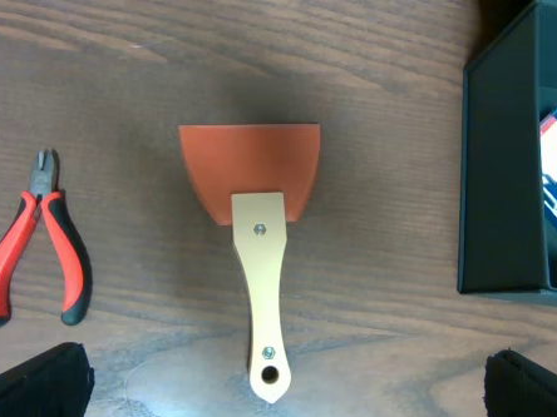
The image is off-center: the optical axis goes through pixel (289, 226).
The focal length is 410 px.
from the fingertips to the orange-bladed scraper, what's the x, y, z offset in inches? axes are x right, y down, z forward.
(-0.7, -1.0, 6.4)

